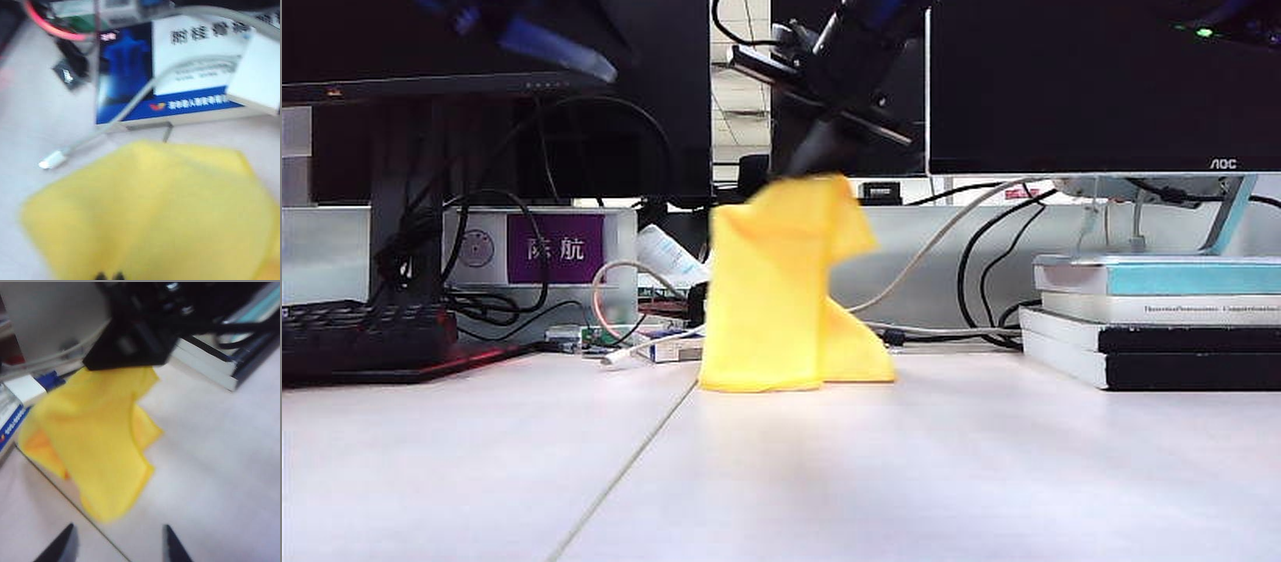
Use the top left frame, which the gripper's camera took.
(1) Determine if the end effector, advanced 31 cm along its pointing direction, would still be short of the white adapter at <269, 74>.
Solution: no
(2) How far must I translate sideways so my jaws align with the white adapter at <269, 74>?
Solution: 9.7 cm to the right
